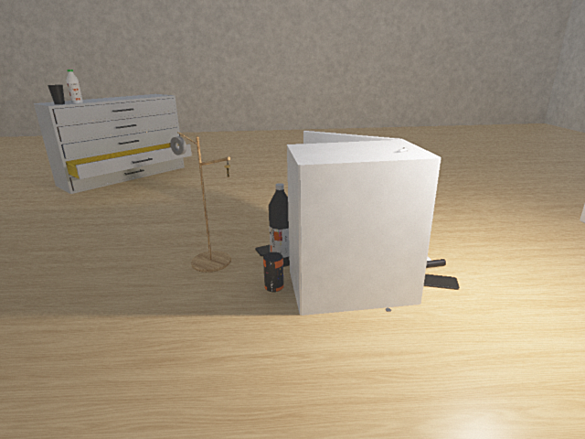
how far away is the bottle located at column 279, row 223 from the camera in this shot 1.4 meters.
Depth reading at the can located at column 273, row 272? 1.2 meters.
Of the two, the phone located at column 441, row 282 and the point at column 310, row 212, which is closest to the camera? The point at column 310, row 212.
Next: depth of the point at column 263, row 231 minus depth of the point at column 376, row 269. 0.6 meters.
